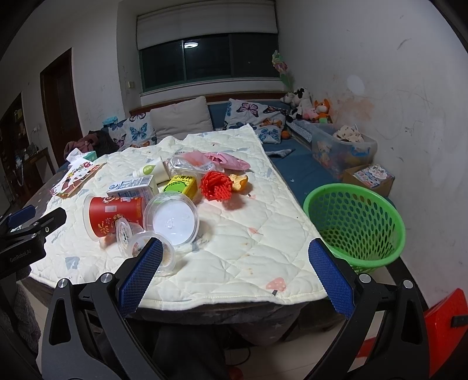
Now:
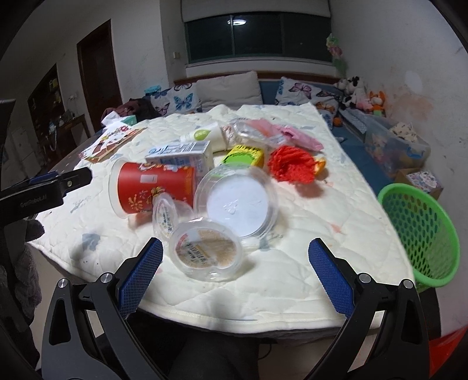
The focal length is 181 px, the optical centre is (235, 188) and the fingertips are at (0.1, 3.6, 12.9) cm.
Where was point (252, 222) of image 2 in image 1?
[184, 232]
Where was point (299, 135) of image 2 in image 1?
[227, 160]
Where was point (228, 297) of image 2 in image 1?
[171, 286]
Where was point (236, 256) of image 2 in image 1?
[171, 257]
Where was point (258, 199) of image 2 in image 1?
[187, 216]
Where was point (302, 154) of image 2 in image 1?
[222, 176]
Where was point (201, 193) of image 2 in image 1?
[148, 216]
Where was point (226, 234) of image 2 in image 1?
[165, 243]
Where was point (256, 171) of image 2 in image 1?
[183, 196]
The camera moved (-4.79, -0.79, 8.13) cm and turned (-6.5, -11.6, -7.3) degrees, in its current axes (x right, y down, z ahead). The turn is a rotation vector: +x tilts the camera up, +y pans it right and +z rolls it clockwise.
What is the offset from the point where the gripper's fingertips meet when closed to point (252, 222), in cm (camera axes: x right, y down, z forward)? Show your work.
Match in image 1: (184, 232)
Lens distortion: too large to triangulate
Estimated depth ≈ 20.3 cm
Right of the camera = (x − centre x) × depth / focal length = (252 − 235) × 20.3 / 181 = 1.9 cm
Down from the camera = (y − centre y) × depth / focal length = (222 − 188) × 20.3 / 181 = 3.8 cm
From the fingertips = (right, down, depth) − fingertips = (1.9, 3.8, 20.3) − (0.1, 3.6, 12.9) = (1.8, 0.2, 7.4) cm
Would the fingertips close on that exact spot? no
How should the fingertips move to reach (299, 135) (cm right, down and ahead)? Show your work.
Match in image 1: (227, 160)
Lens distortion: too large to triangulate
Estimated depth ≈ 32.3 cm
Right of the camera ≈ 12.4 cm
Down from the camera ≈ -10.2 cm
From the fingertips = (right, down, depth) − fingertips = (12.4, -10.2, 32.3) − (0.1, 3.6, 12.9) = (12.3, -13.8, 19.4) cm
Would the fingertips close on that exact spot? no
